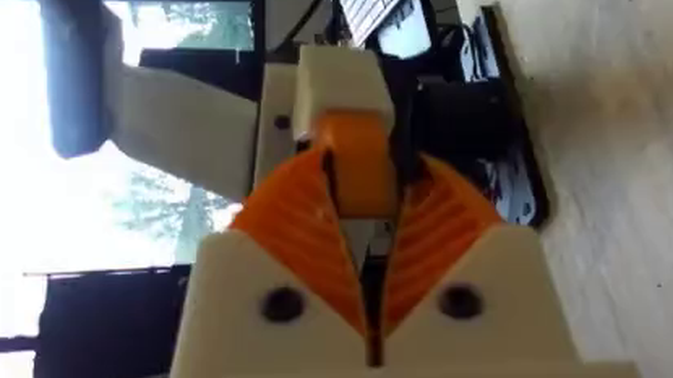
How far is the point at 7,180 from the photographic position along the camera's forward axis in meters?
2.772

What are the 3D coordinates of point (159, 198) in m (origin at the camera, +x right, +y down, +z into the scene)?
(-0.828, 0.043, 2.831)

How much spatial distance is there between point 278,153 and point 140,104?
93 mm

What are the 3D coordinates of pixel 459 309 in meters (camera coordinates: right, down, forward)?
(0.028, 0.027, 0.137)

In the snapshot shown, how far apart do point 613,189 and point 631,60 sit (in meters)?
0.071

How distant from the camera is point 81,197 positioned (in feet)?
9.121

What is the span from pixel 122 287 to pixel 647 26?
2111 mm

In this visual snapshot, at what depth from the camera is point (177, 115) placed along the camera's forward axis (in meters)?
0.329

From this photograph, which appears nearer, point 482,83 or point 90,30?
point 90,30

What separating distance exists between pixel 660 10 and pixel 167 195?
107.81 inches

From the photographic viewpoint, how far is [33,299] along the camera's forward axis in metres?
2.535

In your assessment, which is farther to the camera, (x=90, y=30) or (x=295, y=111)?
(x=90, y=30)

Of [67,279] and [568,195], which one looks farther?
[67,279]

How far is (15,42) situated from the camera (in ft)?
10.314

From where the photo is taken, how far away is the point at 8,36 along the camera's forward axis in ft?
10.347

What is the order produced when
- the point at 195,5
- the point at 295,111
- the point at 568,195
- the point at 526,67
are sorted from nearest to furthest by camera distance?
the point at 295,111, the point at 568,195, the point at 526,67, the point at 195,5

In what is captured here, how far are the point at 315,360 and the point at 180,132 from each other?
229 millimetres

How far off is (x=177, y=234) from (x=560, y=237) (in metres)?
2.528

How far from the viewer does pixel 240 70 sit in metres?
0.384

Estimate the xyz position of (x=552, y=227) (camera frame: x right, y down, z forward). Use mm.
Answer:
(146, 26, 399)

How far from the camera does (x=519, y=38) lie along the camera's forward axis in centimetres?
44.0

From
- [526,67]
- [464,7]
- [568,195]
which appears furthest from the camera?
[464,7]

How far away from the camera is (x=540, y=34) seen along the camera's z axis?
404mm
